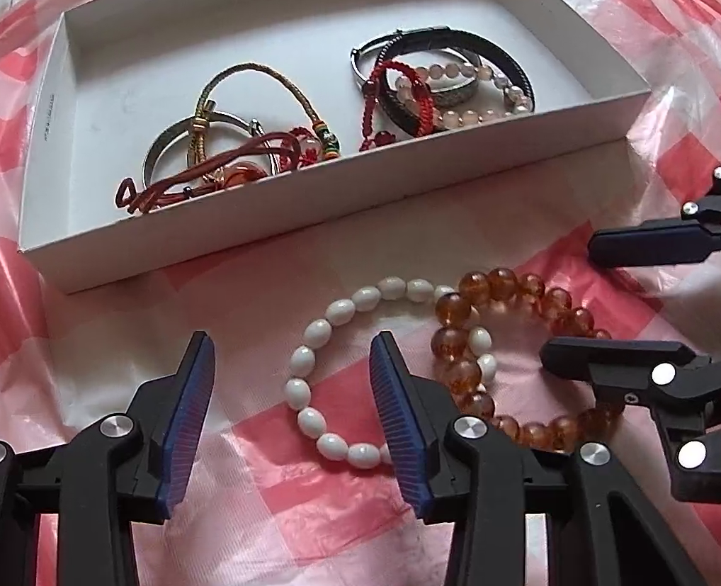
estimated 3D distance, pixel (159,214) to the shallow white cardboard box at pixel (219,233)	1.0 inches
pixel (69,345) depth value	5.2 inches
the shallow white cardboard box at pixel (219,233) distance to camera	5.7 inches
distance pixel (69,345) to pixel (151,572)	3.4 inches
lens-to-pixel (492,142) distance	6.1 inches
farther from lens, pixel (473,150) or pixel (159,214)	Pixel (473,150)
